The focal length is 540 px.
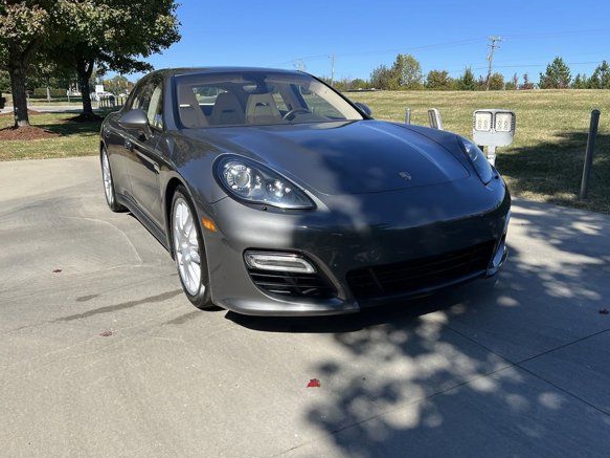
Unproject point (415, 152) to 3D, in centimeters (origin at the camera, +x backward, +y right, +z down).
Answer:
(-321, 67, -46)

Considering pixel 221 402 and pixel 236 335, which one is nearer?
pixel 221 402

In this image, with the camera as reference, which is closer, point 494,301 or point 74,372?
point 74,372

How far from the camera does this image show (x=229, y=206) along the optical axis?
267cm

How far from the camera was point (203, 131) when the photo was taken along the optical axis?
137 inches

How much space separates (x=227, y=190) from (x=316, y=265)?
1.99ft

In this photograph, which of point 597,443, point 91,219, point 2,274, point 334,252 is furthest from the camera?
point 91,219

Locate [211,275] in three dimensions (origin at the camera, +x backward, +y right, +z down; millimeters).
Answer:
(-2865, -497, 246)

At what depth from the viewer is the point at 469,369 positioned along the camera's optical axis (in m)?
2.56

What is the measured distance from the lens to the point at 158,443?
2117mm

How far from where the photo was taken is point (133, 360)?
274 cm

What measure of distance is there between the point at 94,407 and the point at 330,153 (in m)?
1.76

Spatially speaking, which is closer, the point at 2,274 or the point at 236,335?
the point at 236,335

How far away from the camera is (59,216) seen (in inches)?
230

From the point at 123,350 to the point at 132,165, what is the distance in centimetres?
202

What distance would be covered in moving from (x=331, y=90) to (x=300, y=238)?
255 centimetres

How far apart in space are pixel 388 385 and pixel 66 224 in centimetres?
419

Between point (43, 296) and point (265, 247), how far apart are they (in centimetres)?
192

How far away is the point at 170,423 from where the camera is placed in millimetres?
2239

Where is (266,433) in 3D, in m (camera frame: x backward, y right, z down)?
(-2.16, -0.16, 0.82)

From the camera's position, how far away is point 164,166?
3.45m

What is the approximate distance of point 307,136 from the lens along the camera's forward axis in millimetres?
3371

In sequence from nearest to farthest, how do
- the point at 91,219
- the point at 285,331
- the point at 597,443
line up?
1. the point at 597,443
2. the point at 285,331
3. the point at 91,219
